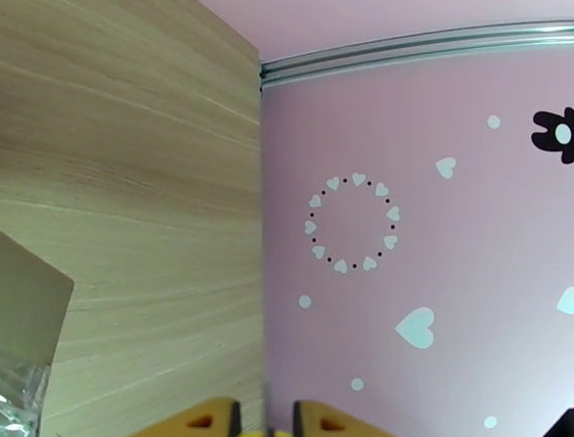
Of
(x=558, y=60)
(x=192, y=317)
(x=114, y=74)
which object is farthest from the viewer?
(x=558, y=60)

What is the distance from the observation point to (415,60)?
2.305 ft

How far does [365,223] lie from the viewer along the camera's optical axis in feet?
2.361

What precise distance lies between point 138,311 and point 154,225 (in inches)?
3.94

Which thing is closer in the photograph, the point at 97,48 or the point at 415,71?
the point at 97,48

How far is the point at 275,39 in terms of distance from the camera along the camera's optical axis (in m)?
0.701

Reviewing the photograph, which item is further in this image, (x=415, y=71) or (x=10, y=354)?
(x=415, y=71)

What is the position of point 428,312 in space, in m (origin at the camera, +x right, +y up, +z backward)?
(0.232, -0.154, -0.661)

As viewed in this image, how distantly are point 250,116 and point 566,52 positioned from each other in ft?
1.912

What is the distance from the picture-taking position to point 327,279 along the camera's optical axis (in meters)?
0.737

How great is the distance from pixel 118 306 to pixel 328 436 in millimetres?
384

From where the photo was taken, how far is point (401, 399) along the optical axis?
26.06 inches

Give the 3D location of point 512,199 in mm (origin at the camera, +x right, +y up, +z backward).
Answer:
(365, 27, -621)

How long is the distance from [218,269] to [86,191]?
0.814 feet

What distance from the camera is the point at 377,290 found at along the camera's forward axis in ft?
2.297

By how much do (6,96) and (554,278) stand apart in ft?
2.470

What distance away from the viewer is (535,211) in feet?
1.974

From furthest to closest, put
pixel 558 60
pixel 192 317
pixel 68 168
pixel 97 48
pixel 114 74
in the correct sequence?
pixel 558 60, pixel 192 317, pixel 114 74, pixel 97 48, pixel 68 168

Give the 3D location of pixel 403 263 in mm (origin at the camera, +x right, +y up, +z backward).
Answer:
(192, -75, -687)

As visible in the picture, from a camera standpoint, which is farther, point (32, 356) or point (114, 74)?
point (114, 74)

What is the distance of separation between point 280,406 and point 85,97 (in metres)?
0.628

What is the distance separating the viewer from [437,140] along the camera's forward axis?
68.0 centimetres

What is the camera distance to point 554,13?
0.550m
